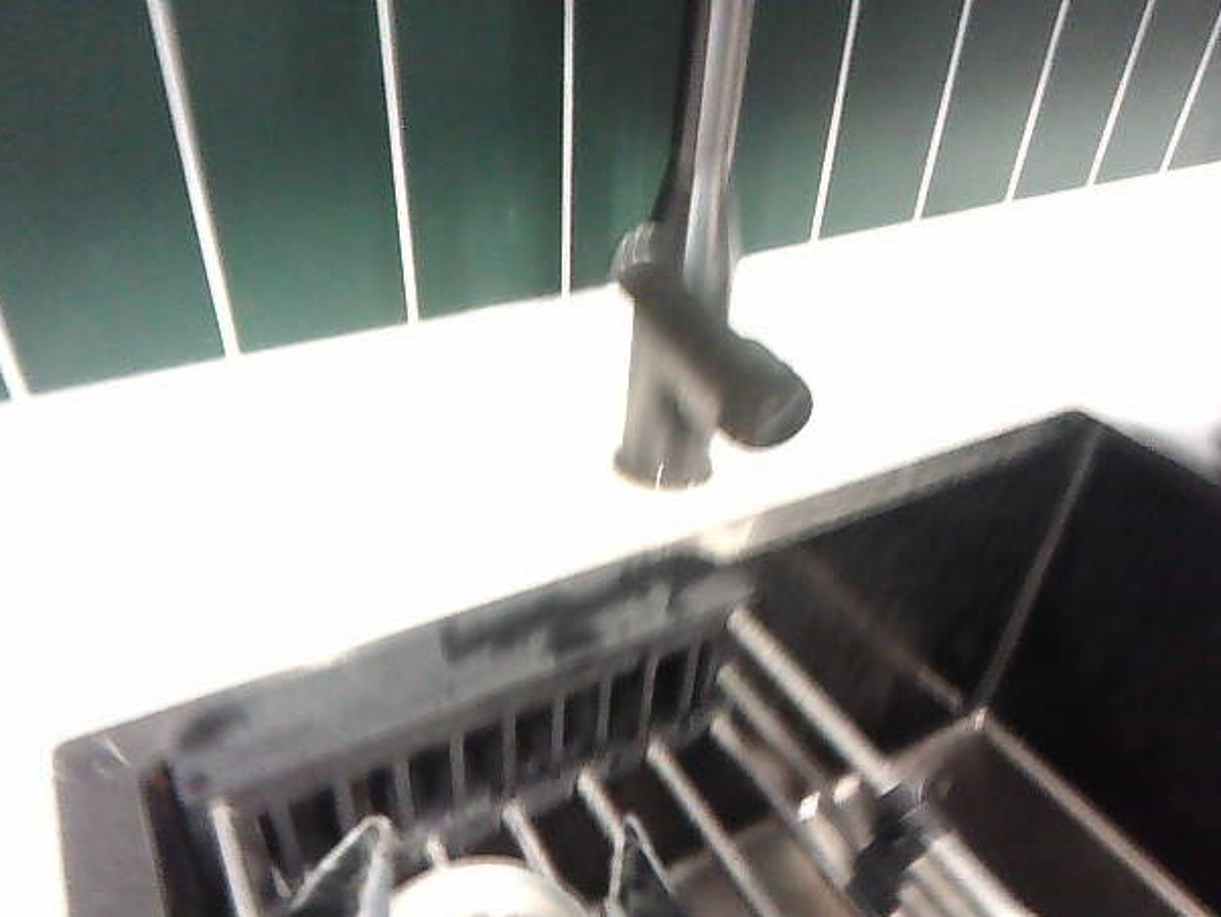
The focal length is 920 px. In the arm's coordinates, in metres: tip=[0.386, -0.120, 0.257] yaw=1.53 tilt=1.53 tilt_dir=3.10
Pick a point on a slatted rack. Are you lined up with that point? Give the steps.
Slatted rack: at (737, 771)
Going straight down, the gripper lands: below the picture
Error right in the picture ≈ 0.062 m
Error up in the picture ≈ 0.204 m
Picture right, in the arm's axes = (cos(yaw), sin(yaw)) = (cos(1.53), sin(1.53)) = (0.041, 0.999)
Picture up, in the arm's axes = (-sin(yaw), cos(yaw)) = (-0.999, 0.041)
Move = error right × picture right + error up × picture up = 0.062 × (0.041, 0.999) + 0.204 × (-0.999, 0.041) = (-0.201, 0.070) m
Target = tip + move = (0.386, -0.120) + (-0.201, 0.070) = (0.185, -0.050) m
Distance to move = √((-0.201)² + 0.070²) = 0.213 m
Lined up (within 0.02 m)? 0.213 ≥ 0.02, so no
